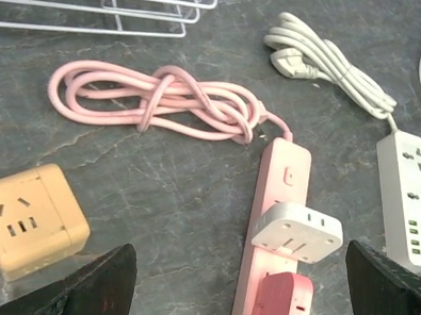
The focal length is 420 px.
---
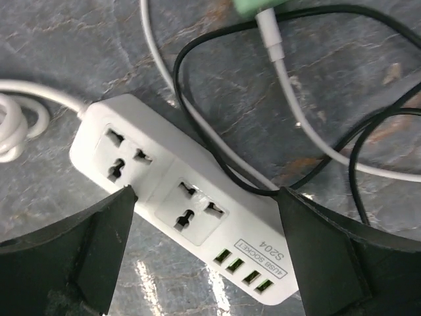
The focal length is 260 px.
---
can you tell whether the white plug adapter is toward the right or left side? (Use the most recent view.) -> left
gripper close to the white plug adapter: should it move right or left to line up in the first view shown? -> right
